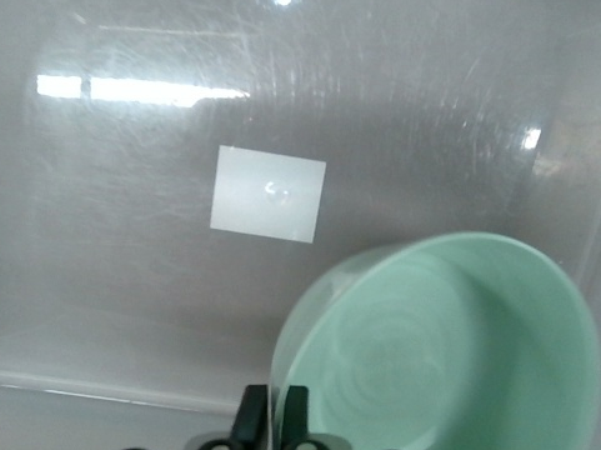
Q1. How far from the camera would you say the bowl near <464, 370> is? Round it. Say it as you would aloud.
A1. nineteen centimetres

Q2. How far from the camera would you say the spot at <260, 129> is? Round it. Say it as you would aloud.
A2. twenty centimetres

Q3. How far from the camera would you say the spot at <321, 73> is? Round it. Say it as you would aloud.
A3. twenty centimetres

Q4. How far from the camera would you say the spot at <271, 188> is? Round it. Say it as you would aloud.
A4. twenty-one centimetres

